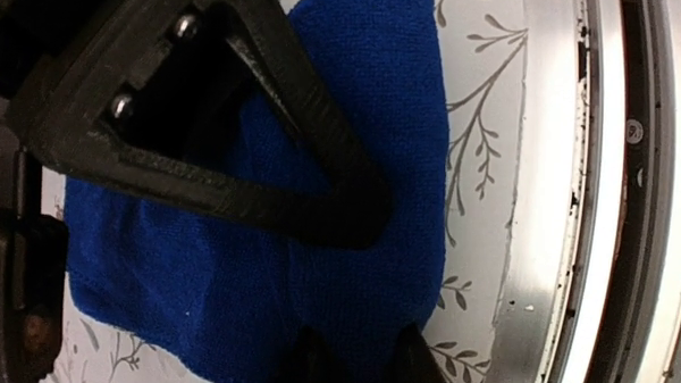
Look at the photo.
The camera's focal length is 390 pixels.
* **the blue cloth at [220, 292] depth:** 4.8 inches.
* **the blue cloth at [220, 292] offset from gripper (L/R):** 1.9 inches to the left.
